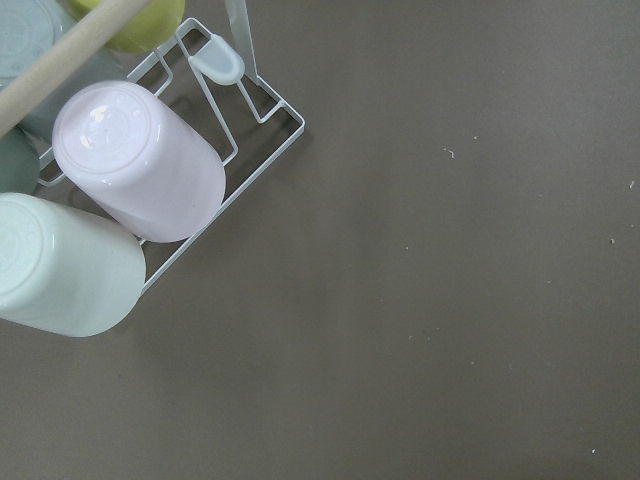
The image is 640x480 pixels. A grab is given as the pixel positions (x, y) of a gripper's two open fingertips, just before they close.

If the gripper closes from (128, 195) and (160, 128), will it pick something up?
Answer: No

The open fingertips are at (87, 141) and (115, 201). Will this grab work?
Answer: No

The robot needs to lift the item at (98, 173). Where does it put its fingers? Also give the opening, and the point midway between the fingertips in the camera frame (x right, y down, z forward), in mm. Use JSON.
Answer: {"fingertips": [[87, 221], [196, 109]], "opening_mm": 83, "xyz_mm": [-95, -42, 249]}

